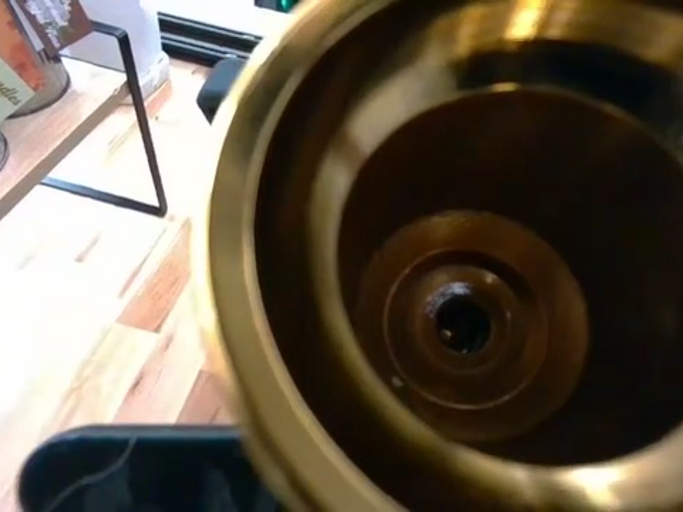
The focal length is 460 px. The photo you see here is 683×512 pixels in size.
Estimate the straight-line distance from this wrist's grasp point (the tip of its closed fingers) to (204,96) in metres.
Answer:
0.12

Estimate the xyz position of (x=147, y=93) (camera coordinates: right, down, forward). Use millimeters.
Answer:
(-233, -196, 567)

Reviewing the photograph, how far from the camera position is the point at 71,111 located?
32.3 cm

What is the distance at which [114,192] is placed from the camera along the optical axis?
0.47 metres

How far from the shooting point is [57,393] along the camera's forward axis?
35.1 cm

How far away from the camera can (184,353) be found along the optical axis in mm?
379

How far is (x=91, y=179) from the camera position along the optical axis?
0.48 metres

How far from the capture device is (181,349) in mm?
381

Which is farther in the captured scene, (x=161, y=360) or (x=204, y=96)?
(x=161, y=360)

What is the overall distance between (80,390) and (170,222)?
173 mm

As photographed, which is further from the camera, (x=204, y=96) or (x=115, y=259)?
(x=115, y=259)

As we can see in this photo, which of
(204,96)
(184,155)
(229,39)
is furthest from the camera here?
(229,39)

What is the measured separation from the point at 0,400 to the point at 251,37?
53.9cm

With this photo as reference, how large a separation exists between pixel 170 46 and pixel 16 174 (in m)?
0.42

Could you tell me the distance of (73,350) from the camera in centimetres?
37.2

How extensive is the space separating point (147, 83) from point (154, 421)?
40.3 cm

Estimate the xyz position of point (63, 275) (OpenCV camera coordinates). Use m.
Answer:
(-0.241, 0.017, 0.412)

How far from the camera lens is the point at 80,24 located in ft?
1.00

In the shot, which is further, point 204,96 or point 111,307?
point 111,307

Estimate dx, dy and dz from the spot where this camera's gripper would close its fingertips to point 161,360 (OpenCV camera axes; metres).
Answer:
(-0.159, 0.063, 0.265)

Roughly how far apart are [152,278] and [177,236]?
0.05 meters

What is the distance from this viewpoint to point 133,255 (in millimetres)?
432

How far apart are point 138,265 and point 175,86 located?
0.28m

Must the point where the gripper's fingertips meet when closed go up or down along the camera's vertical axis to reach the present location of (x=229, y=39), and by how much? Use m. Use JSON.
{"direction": "up", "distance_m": 0.325}

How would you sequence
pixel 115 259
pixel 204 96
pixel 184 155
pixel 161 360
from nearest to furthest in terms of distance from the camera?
pixel 204 96 < pixel 161 360 < pixel 115 259 < pixel 184 155

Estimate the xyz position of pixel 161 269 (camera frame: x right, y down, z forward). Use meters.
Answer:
(-0.162, 0.012, 0.426)
